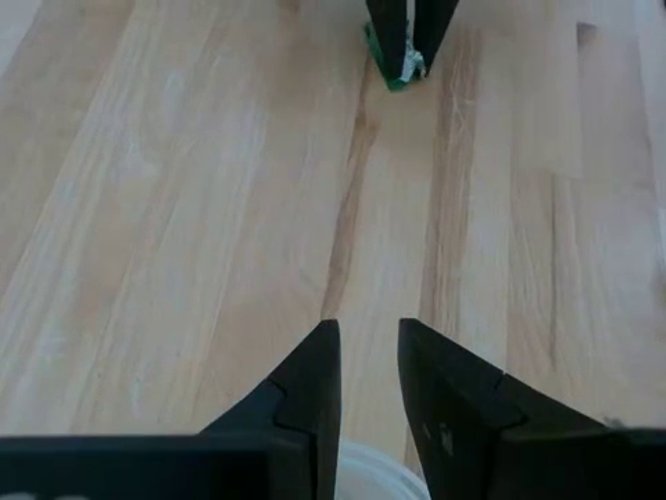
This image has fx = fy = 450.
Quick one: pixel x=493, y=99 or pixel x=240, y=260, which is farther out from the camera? pixel x=493, y=99
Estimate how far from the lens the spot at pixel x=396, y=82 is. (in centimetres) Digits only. 26.5
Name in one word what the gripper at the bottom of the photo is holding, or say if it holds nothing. Nothing
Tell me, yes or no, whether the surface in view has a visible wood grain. Yes, the surface has a visible wood grain.
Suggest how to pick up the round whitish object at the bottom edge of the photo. Grip its rim gently.
